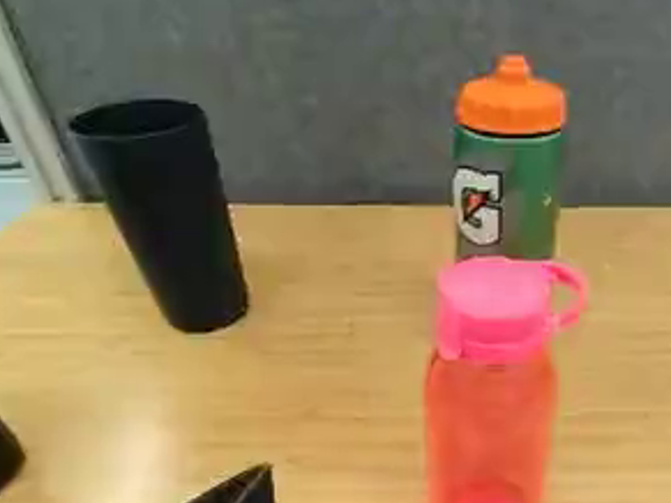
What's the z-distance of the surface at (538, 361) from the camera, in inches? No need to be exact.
9 in
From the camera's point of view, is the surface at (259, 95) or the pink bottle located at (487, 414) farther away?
the surface at (259, 95)
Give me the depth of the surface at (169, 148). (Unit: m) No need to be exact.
0.44 m
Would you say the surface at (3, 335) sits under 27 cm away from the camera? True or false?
false
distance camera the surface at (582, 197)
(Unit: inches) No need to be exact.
27 in
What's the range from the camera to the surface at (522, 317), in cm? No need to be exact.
21 cm
